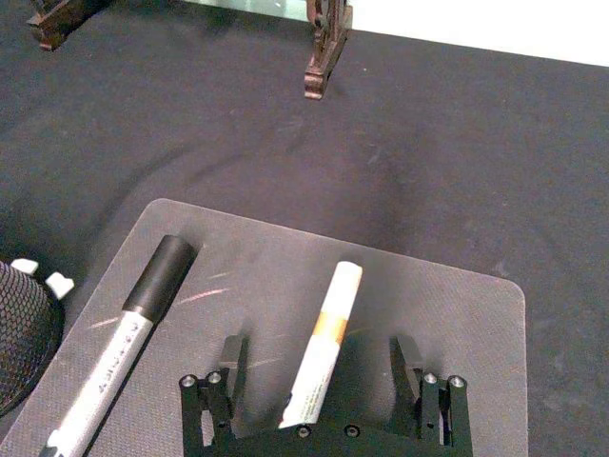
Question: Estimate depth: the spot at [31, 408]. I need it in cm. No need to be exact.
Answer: 17cm, roughly.

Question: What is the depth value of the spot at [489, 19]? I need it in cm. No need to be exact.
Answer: About 29cm from the camera.

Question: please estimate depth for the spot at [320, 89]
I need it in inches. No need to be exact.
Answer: 11in from the camera.

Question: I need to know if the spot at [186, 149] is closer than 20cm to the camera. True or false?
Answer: False

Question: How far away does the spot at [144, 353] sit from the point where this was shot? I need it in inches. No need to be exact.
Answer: It's 7in away.

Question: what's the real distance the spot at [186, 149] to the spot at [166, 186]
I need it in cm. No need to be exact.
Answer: Estimated: 3cm.

